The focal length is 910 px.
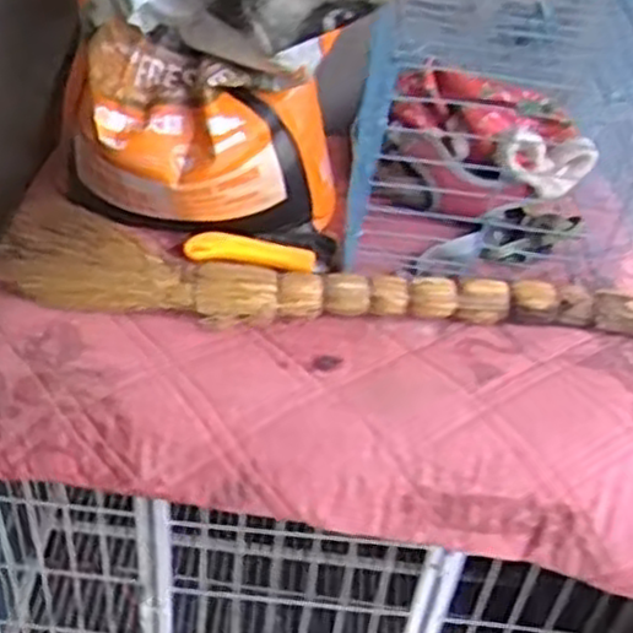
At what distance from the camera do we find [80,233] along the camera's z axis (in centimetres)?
98.2

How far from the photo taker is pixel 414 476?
2.787 feet

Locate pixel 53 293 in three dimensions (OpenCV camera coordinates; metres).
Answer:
(-0.275, -0.024, 0.926)

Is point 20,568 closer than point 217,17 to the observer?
No

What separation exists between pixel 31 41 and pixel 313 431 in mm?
758

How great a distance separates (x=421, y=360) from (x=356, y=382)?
80 millimetres

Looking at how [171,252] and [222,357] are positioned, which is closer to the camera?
[222,357]

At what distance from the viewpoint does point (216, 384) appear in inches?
34.16

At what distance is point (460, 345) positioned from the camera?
951mm

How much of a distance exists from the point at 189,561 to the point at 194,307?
0.312 m

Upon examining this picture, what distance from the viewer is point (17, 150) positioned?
1.354 m

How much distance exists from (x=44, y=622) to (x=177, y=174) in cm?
62.8

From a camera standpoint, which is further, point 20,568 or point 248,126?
point 20,568

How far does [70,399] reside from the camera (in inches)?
33.23

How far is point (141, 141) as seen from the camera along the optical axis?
0.930 meters

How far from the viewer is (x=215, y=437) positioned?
83.9 cm

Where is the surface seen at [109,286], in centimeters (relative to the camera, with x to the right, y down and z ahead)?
(-21.5, -3.1, 92.8)

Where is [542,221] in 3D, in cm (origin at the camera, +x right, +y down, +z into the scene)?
(26.0, -11.1, 108.5)

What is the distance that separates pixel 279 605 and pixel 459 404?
0.373m

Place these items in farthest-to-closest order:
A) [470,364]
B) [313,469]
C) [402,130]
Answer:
[402,130] → [470,364] → [313,469]

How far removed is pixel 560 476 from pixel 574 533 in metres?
0.051

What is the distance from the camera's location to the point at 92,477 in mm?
849

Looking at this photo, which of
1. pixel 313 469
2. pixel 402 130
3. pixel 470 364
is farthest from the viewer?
pixel 402 130
